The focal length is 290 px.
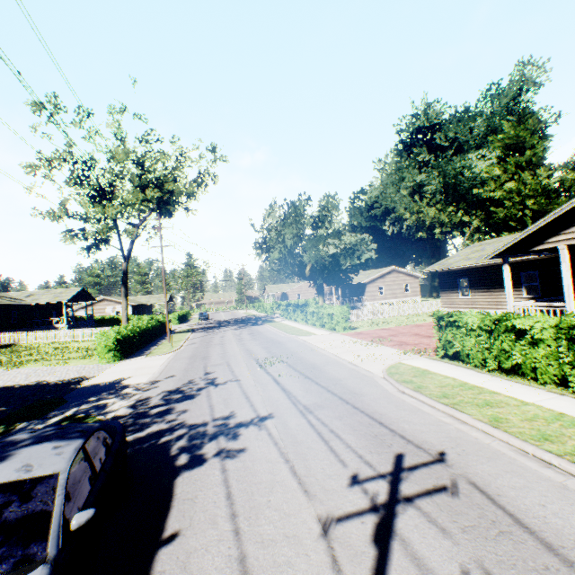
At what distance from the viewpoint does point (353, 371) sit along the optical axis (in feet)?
39.7

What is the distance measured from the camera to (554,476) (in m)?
4.89

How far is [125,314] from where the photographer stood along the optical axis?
29.9 metres

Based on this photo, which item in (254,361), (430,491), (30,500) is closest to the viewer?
(30,500)

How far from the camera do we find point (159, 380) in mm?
13547

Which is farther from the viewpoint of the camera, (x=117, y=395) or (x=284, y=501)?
(x=117, y=395)

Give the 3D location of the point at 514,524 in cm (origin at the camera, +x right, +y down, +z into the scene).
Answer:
(317, 331, 402)

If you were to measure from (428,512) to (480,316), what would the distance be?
8.49 meters

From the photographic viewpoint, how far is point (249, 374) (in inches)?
522

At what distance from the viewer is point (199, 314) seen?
5597 centimetres

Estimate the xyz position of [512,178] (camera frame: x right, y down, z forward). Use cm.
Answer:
(3224, -1564, 4119)

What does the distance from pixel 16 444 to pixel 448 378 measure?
11114 millimetres

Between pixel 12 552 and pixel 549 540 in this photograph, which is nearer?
pixel 12 552

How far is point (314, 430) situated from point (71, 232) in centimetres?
2831

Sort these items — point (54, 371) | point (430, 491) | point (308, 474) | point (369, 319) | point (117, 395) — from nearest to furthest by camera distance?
1. point (430, 491)
2. point (308, 474)
3. point (117, 395)
4. point (54, 371)
5. point (369, 319)

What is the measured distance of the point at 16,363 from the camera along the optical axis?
19.0 m

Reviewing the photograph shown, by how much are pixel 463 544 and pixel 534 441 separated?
331 centimetres

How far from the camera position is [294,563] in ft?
12.2

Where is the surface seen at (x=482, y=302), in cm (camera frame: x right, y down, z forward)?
(1443, 110, 2133)

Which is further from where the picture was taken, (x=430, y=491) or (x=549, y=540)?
(x=430, y=491)

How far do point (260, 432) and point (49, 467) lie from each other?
183 inches

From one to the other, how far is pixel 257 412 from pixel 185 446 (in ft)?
7.50

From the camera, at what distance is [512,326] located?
9.53m
